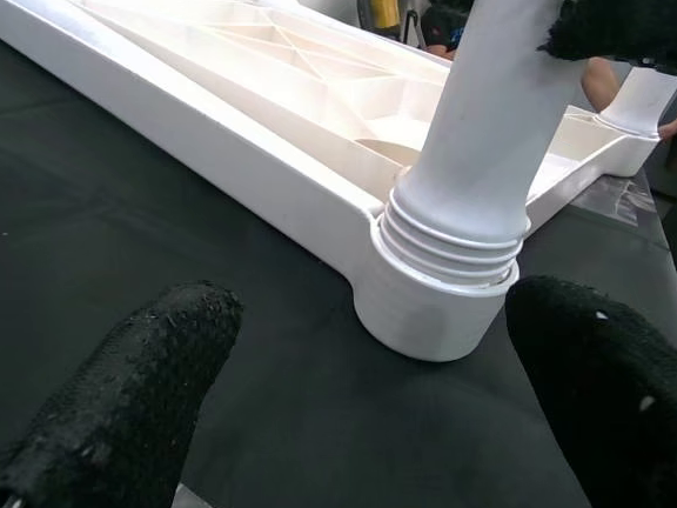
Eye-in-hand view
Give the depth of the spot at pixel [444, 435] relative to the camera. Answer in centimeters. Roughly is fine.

19cm or so.

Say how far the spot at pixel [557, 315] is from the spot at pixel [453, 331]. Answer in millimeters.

116mm or so.

